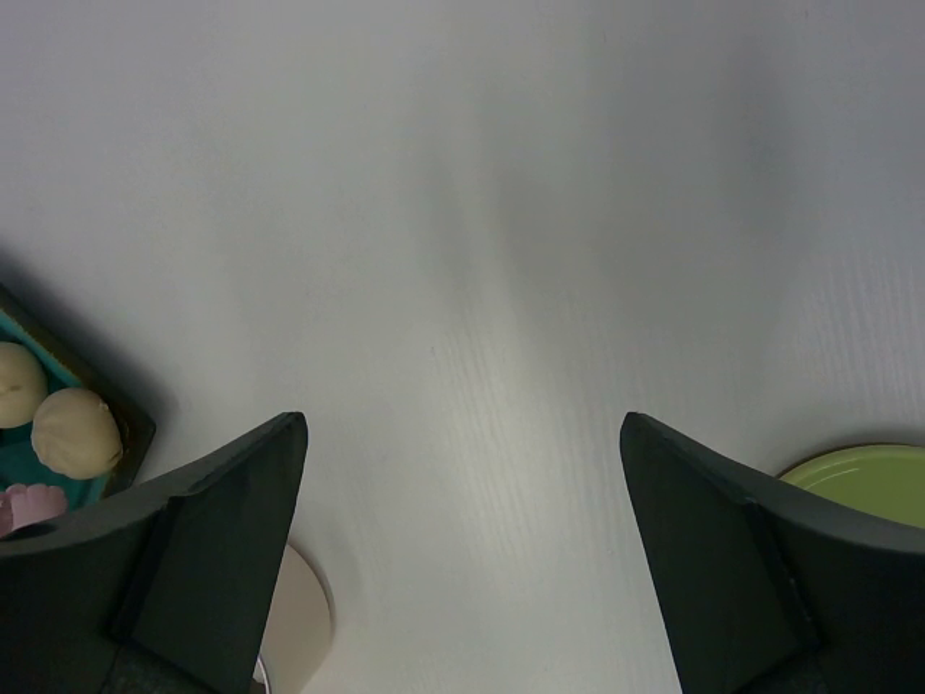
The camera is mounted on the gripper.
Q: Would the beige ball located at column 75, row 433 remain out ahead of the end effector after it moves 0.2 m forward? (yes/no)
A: No.
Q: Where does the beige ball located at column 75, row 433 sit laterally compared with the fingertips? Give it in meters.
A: Left 0.233 m.
